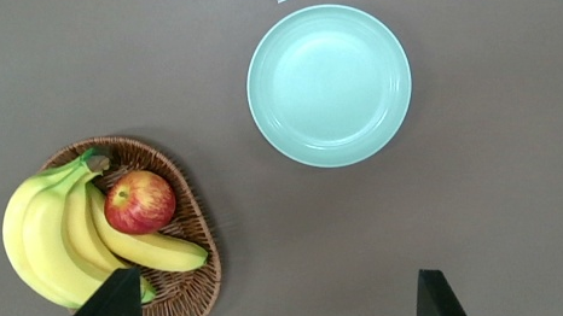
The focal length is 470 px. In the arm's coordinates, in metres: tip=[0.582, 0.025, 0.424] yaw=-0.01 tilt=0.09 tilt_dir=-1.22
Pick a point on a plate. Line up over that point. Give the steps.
Plate: pixel (329, 76)
Going straight down, the gripper lands at: (291, 95)
Gap right in the picture: about 0.048 m
Gap up in the picture: about 0.022 m
Picture right, in the arm's axes = (cos(yaw), sin(yaw)) = (cos(-0.01), sin(-0.01)) = (1.000, -0.010)
Picture up, in the arm's axes = (-sin(yaw), cos(yaw)) = (0.010, 1.000)
Move = gap right * picture right + gap up * picture up = 0.048 * (1.000, -0.010) + 0.022 * (0.010, 1.000) = (0.048, 0.022) m
New position = tip + move = (0.582, 0.025) + (0.048, 0.022) = (0.630, 0.047) m
Length of the move = sqrt(0.048^2 + 0.022^2) = 0.053 m
Lined up before moving (within 0.02 m)? 0.053 >= 0.02, so no
